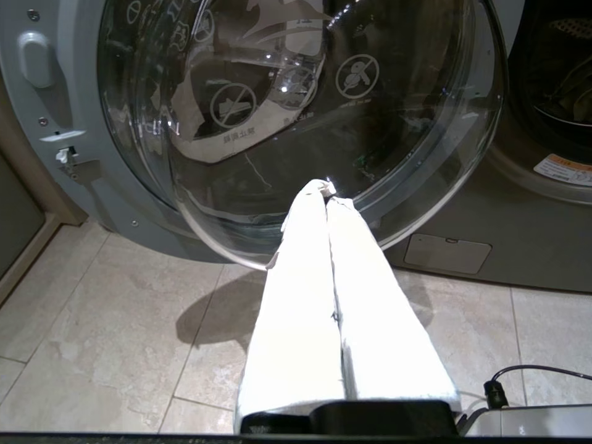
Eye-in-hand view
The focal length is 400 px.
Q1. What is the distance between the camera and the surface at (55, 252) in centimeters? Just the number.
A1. 102.7

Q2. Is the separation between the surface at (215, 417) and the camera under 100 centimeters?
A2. yep

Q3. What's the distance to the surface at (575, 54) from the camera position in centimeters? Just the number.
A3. 71.6

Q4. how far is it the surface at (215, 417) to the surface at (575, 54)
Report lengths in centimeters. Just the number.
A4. 92.8

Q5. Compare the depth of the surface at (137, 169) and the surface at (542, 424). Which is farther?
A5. surface at (542, 424)

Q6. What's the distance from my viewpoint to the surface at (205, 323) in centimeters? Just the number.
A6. 88.4

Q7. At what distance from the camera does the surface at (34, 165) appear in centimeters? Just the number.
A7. 91.9

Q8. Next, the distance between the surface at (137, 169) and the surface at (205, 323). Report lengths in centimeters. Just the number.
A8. 55.3

